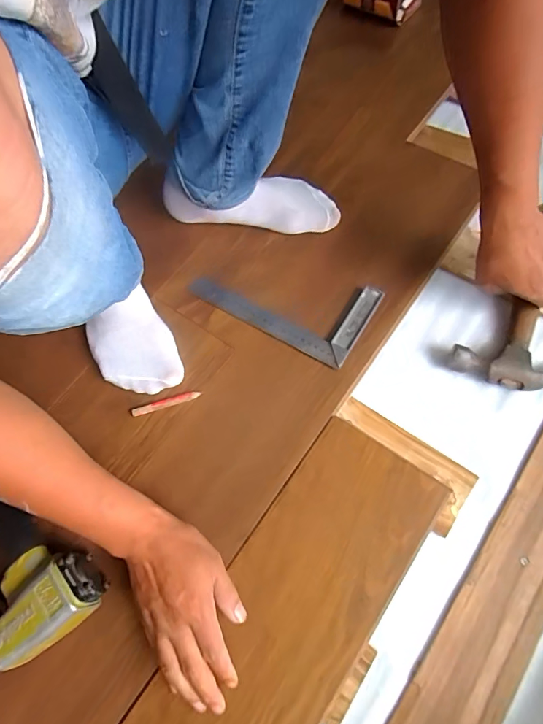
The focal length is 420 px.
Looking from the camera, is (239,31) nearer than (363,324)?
Yes

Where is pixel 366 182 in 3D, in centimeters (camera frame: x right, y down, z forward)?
(14.8, -28.1, 65.8)

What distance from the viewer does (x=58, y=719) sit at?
41.4cm

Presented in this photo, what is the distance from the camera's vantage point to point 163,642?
15.59 inches

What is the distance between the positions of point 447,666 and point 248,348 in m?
0.41

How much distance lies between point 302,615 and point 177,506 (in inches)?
6.73

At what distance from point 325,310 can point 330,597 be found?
1.128ft

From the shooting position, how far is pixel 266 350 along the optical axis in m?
0.55

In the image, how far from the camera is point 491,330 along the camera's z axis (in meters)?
0.55

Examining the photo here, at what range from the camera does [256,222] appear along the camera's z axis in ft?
1.98

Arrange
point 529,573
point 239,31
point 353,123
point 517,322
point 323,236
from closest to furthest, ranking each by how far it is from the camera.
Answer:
point 239,31 → point 529,573 → point 517,322 → point 323,236 → point 353,123

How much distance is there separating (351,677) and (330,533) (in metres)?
0.13

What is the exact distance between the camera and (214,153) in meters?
0.51

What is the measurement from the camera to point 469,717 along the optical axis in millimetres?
402

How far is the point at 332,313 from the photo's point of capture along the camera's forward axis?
572 millimetres

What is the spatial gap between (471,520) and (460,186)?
18.29 inches

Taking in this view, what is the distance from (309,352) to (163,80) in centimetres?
34.3

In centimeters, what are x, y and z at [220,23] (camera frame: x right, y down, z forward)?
(-4.7, -30.9, 38.4)

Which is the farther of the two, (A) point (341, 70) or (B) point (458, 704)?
(A) point (341, 70)

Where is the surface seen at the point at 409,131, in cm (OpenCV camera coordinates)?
(22.6, -37.6, 68.6)

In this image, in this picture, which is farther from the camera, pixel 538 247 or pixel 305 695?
pixel 538 247

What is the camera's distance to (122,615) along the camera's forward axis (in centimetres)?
44.3

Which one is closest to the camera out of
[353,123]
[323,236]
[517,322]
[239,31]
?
[239,31]
